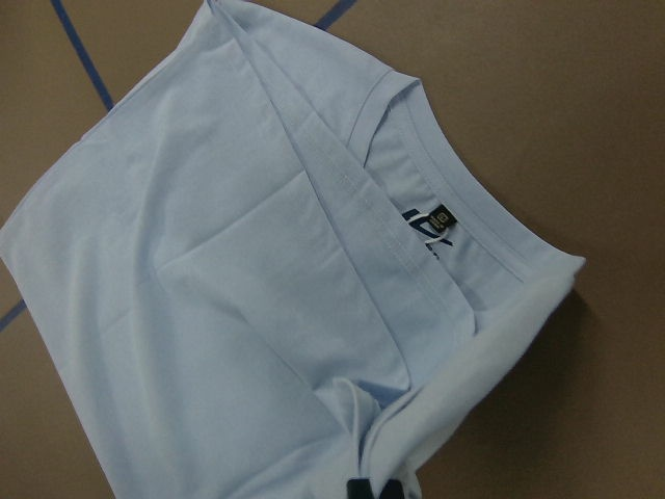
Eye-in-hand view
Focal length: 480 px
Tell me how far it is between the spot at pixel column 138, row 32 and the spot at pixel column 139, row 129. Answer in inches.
3.3 in.
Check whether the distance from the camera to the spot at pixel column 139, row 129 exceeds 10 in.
Yes.
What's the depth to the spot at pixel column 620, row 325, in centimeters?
26.4 cm.
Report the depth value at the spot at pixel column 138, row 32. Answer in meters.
0.411 m.
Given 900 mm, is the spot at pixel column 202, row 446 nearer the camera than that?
Yes.
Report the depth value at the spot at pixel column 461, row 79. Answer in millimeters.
303 mm.
